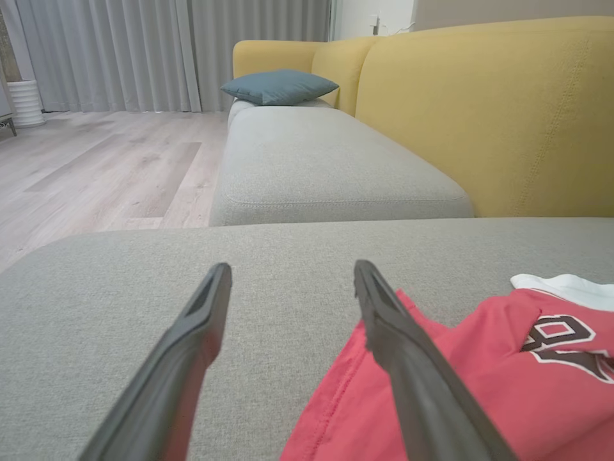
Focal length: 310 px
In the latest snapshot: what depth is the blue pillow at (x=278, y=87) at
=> 5.2ft
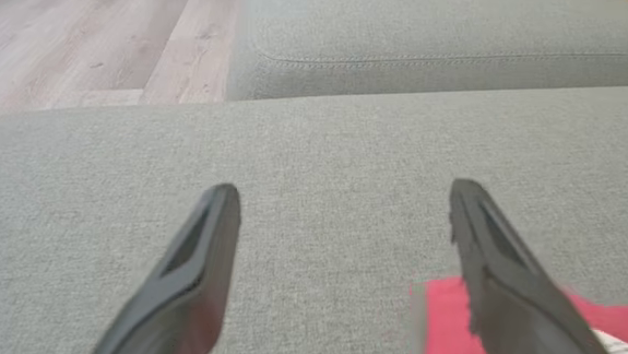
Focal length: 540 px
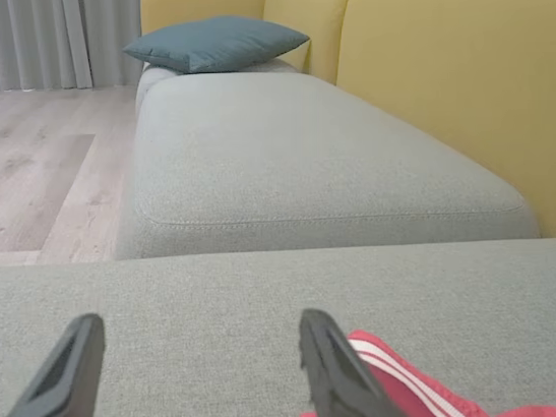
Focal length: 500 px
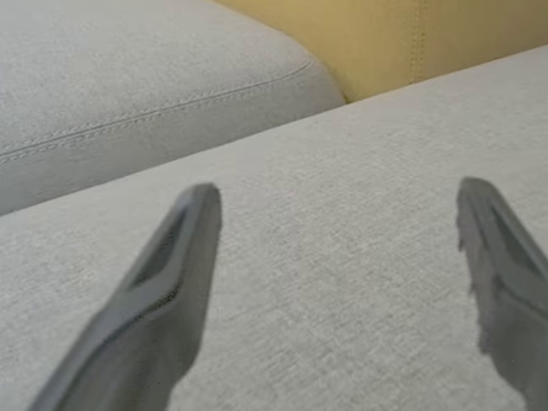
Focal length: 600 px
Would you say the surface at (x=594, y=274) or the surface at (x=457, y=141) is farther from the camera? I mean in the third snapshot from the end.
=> the surface at (x=457, y=141)
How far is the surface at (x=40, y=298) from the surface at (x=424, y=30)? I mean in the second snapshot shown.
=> 1.6ft
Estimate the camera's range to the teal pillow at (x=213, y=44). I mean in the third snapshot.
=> 5.5ft
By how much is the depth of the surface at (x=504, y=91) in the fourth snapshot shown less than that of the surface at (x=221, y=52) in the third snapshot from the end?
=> 3.5ft
